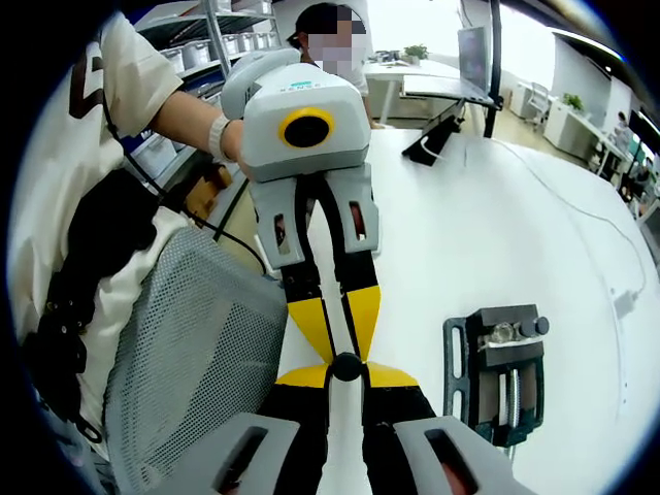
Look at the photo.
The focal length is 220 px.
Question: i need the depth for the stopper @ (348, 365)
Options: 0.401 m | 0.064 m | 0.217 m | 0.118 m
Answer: 0.118 m

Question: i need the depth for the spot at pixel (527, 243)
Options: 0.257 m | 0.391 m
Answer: 0.257 m

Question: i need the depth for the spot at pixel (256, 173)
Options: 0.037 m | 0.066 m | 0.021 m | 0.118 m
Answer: 0.118 m

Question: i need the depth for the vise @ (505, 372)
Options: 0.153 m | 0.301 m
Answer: 0.153 m

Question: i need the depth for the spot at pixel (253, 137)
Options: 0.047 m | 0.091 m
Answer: 0.091 m

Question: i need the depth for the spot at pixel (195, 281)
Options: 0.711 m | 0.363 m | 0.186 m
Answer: 0.186 m

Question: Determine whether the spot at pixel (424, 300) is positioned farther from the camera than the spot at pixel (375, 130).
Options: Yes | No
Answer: No

